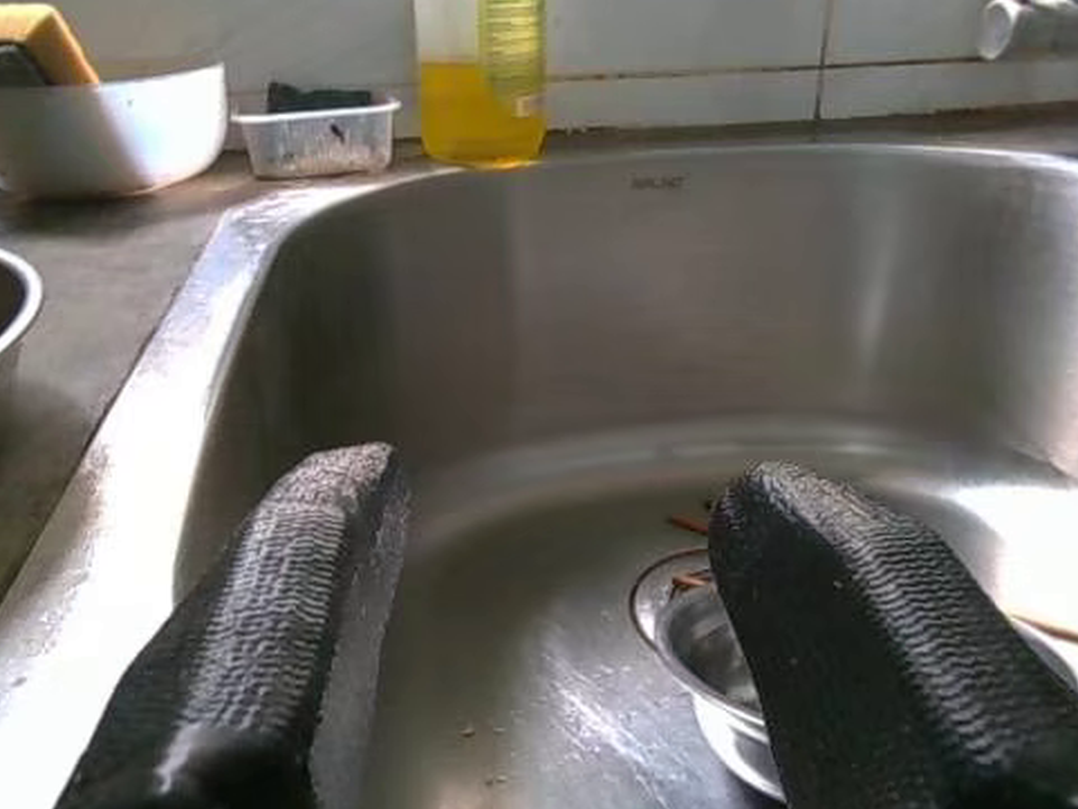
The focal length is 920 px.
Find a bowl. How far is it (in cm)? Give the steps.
Position in the image: (117, 137)
Opposite edges: (82, 85), (89, 195)
Apparent size = √((89 − 82)² + (195 − 85)²) = 110 px
True size ≈ 5.0 cm
Distance from the camera = focal length × true size ÷ apparent size = 920 × 5.0 ÷ 110 = 41.8 cm
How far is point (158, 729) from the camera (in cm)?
5.9
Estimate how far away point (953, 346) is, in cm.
51.3
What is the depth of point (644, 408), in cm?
55.2
